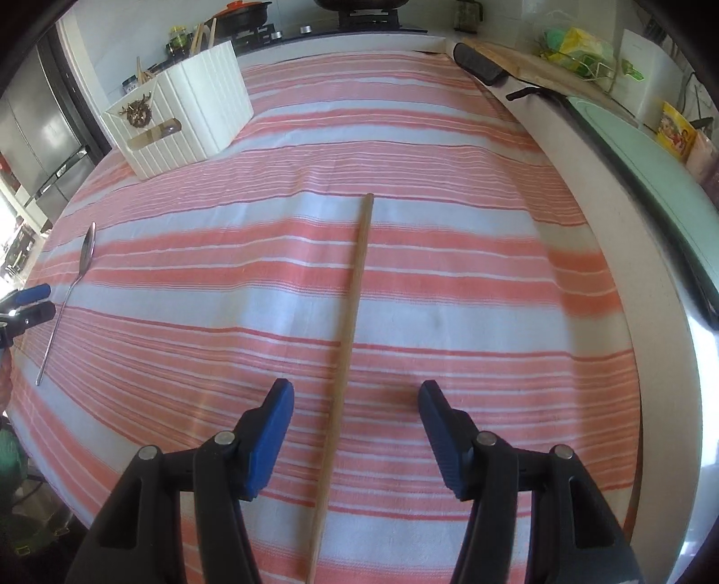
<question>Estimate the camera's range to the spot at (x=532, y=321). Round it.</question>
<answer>13 cm.</answer>
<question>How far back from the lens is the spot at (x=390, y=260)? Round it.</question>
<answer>15 cm.</answer>
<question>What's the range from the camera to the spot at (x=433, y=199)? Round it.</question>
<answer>17 cm.</answer>
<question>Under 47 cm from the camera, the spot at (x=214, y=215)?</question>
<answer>Yes.</answer>
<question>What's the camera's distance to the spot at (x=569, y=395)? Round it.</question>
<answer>10 cm.</answer>
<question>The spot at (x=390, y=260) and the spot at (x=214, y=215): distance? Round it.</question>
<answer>15 cm.</answer>
